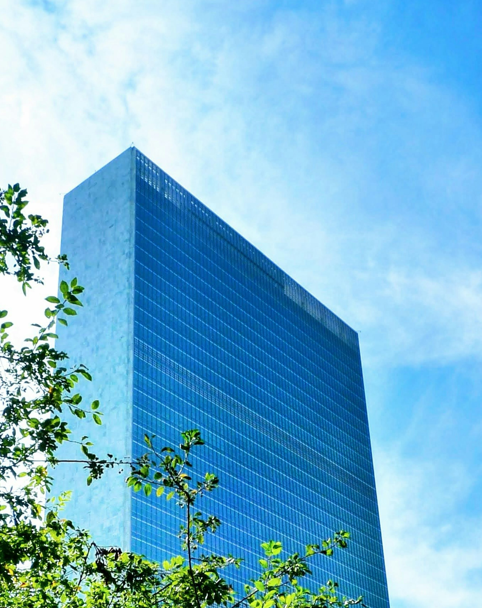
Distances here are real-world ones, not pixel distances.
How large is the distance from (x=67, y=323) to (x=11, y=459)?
185 centimetres

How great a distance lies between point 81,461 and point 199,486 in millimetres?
2067

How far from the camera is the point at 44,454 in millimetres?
10852

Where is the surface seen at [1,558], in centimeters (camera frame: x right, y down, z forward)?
(-272, 288, 922)

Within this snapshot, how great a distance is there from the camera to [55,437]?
1057 centimetres

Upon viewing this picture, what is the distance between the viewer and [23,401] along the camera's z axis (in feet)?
34.4

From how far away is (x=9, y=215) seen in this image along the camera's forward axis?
1049cm

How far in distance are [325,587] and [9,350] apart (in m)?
5.09

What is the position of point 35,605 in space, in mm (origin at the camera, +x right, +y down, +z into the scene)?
(-2935, 4299, 11534)

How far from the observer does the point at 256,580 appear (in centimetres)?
966

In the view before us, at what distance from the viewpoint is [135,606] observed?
10552 millimetres

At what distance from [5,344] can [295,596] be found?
4.81m

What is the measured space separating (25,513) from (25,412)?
1.28 metres

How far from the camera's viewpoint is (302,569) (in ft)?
32.1

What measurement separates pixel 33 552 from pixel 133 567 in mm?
1267

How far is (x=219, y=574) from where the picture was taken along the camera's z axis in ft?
34.7

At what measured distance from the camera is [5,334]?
10719 millimetres

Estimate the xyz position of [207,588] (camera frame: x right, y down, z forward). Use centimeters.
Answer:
(-38, 328, 943)
